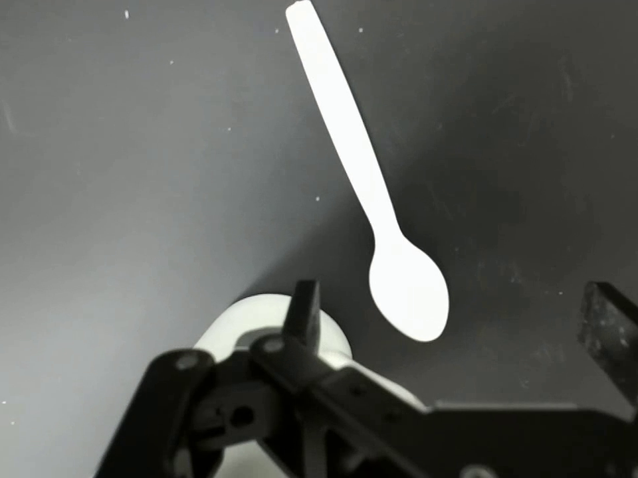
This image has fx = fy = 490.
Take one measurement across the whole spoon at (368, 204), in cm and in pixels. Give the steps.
True span ≈ 12.6 cm
Endpoints: (304, 71), (433, 340)
Apparent span = sqrt((433 - 304)^2 + (340 - 71)^2) = 298 px
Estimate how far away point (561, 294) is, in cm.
20.6
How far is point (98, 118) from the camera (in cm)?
19.6
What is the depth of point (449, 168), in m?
0.189
